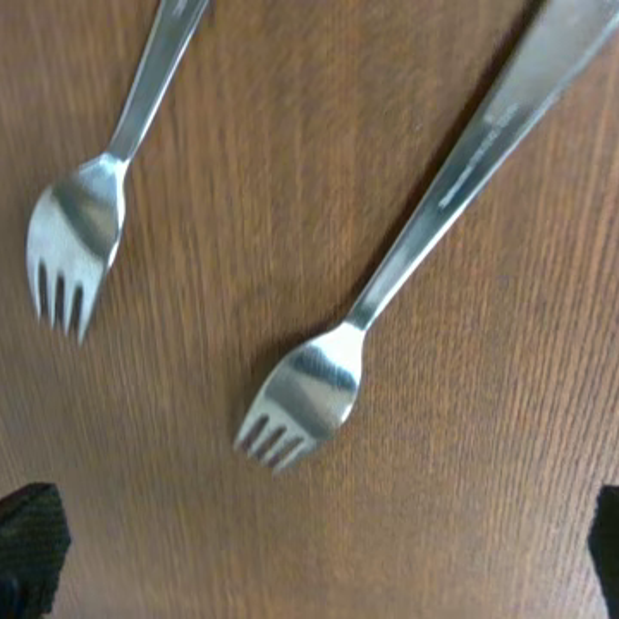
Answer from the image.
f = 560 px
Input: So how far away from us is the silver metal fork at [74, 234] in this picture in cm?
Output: 16.3 cm
